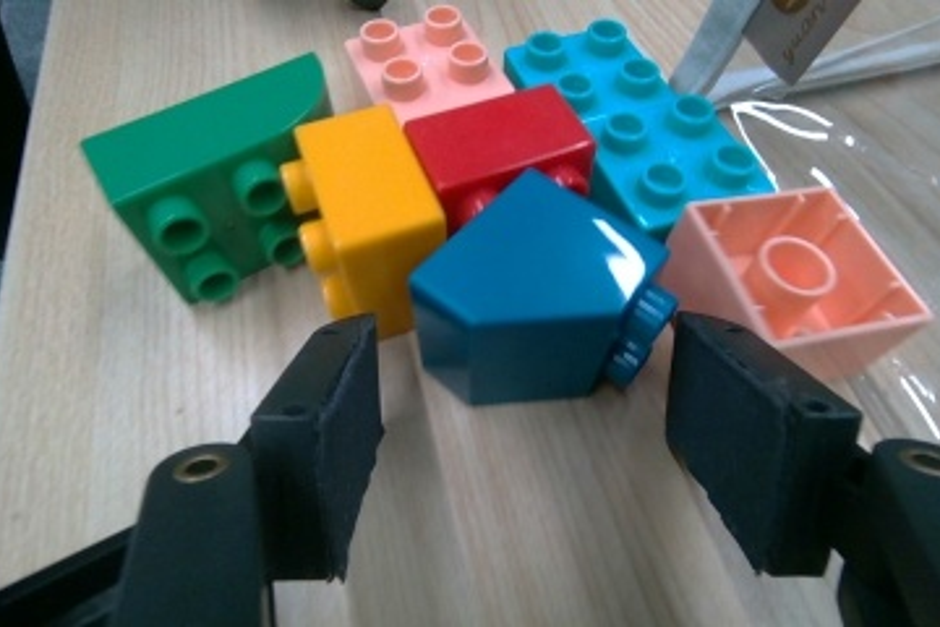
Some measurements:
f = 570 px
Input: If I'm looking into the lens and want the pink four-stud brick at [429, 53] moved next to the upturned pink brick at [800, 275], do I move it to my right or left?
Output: Left
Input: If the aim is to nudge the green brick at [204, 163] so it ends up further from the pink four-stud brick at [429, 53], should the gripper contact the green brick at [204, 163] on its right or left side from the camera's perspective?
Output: Right
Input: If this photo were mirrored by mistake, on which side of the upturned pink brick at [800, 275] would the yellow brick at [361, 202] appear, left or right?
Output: Right
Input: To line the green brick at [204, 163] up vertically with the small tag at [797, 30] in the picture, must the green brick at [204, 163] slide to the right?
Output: Yes
